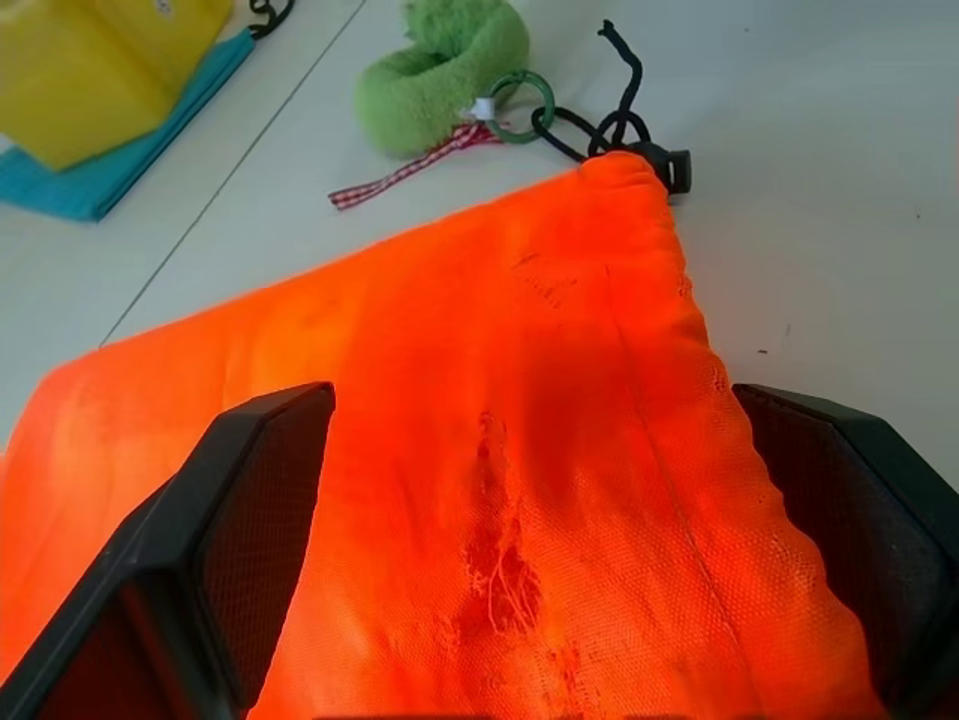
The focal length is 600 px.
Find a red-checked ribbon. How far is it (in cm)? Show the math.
Pixel: (468, 135)
Endpoints: (329, 199), (489, 130)
Apparent span = √((489 − 329)² + (199 − 130)²) = 174 px
True span ≈ 6.3 cm
Depth = focal length × true span / apparent span = 600 × 6.3 / 174 = 21.7 cm
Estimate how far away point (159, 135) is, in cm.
32.5
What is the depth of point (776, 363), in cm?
11.7
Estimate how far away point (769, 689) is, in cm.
7.1
